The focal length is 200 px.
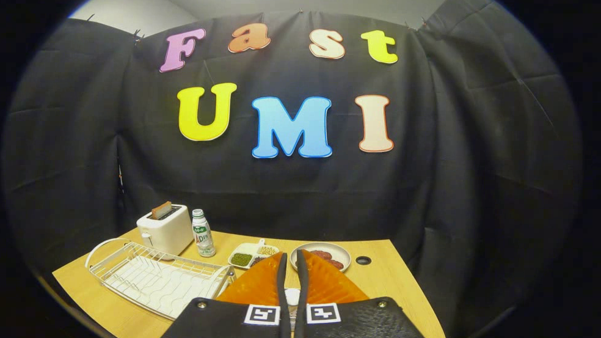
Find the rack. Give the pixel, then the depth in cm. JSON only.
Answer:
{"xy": [158, 275], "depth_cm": 40.9}

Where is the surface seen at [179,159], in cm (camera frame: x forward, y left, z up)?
(85.6, 59.0, 5.5)

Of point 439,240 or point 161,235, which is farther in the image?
point 439,240

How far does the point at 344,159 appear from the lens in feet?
2.875

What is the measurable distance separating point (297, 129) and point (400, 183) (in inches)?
22.02

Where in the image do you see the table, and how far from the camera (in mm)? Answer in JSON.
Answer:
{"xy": [387, 277], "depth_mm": 489}

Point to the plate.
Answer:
(322, 255)

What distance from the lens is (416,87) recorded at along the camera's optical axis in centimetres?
81.5

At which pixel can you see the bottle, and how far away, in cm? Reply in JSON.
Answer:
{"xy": [202, 234], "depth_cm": 56.5}

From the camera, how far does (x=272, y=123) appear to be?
855mm

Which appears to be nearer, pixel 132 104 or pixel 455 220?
pixel 455 220

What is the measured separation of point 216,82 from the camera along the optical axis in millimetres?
824

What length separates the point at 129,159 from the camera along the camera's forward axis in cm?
83.1

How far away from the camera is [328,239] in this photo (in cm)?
91.0

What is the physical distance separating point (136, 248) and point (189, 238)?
227 millimetres

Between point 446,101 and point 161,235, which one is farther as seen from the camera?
point 446,101

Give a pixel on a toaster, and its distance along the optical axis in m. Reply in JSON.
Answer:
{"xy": [165, 228], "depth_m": 0.501}

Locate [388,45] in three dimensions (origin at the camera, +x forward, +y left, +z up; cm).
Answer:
(81.4, -48.9, 77.9)

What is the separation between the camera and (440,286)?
0.641 metres

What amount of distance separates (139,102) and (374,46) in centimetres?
134.2

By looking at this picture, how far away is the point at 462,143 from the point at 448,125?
0.408 feet

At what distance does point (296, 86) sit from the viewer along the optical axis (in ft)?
2.757
